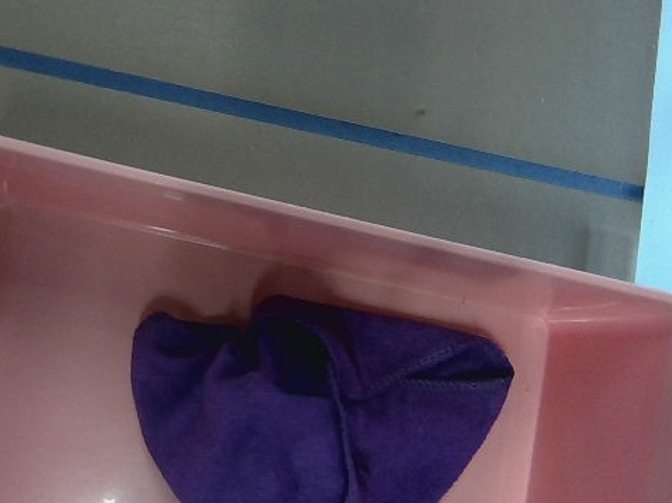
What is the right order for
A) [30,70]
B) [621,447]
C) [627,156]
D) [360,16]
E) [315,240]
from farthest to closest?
[627,156], [360,16], [30,70], [621,447], [315,240]

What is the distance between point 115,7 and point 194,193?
0.524ft

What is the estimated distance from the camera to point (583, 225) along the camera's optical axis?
1.263 feet

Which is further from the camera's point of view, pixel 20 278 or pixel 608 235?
pixel 608 235

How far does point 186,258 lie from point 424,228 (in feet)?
0.43

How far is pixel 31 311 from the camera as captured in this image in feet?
1.03

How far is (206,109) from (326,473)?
19.3cm

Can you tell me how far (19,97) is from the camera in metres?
0.33

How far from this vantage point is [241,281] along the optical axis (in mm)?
338

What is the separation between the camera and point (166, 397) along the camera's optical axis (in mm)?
308

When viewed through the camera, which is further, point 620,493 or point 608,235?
point 608,235

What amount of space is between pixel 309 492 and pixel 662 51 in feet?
1.11

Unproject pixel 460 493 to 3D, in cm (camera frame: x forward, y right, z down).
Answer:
(35.0, 6.4, 12.7)

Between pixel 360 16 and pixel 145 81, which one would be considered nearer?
pixel 145 81

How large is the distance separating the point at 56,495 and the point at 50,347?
2.76 inches

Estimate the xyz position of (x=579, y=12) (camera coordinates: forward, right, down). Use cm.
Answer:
(39.7, 14.5, -14.3)

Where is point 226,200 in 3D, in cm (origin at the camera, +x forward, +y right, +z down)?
(24.2, -4.1, -1.9)

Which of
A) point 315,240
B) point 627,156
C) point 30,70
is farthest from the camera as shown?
point 627,156

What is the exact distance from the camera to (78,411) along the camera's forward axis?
0.32 meters

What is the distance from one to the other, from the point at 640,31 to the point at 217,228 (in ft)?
0.94

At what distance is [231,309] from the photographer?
335mm

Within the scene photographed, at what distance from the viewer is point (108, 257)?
32.5cm

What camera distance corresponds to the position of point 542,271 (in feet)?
0.87
